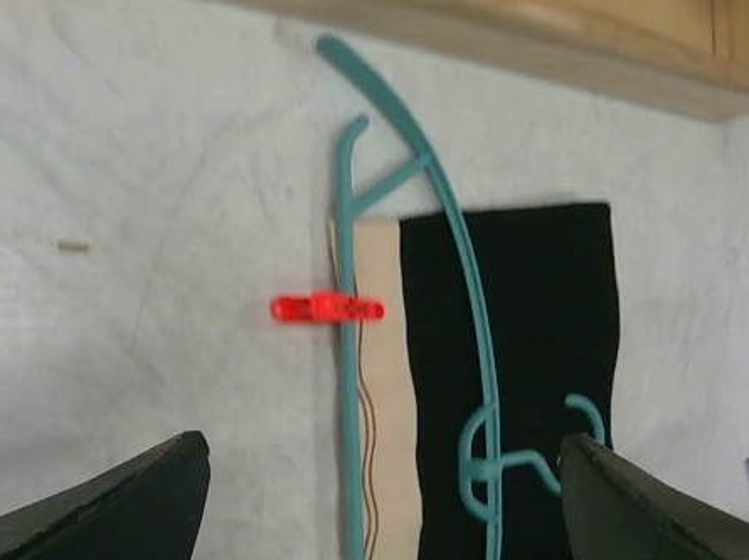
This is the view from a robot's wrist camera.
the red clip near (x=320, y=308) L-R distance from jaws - Left 3.5 cm
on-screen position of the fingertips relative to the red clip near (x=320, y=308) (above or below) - Below
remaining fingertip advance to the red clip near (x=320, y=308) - 12.0 cm
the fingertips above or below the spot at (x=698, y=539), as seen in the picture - Above
